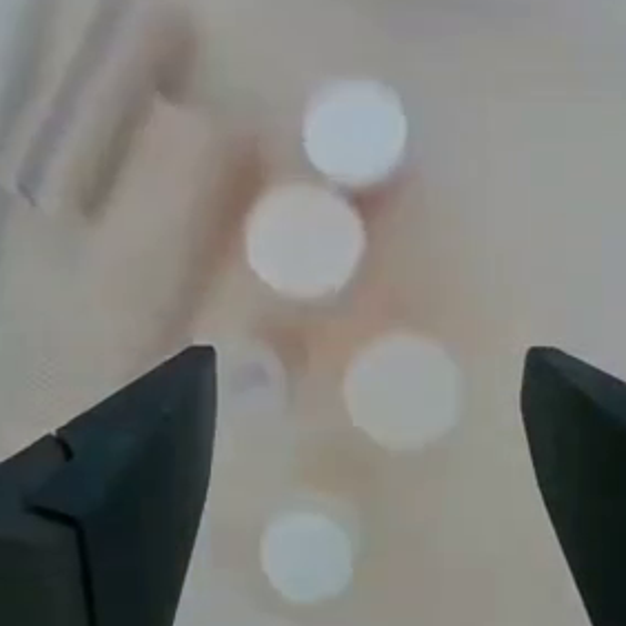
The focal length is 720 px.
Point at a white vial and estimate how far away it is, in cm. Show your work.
Location: (358, 132)
Edges: (305, 135), (407, 135)
Size in the image = 407 − 305 = 102 px
Actual size ≈ 3.8 cm
Distance = focal length × actual size ÷ size in the image = 720 × 3.8 ÷ 102 = 26.8 cm
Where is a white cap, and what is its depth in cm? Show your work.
Location: (305, 220)
Edges: (249, 214), (356, 268)
Size in the image = √((356 − 249)² + (268 − 214)²) = 120 px
Actual size ≈ 4.8 cm
Distance = focal length × actual size ÷ size in the image = 720 × 4.8 ÷ 120 = 28.8 cm
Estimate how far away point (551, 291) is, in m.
0.33
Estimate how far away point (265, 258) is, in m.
0.29
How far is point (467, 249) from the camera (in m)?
0.33
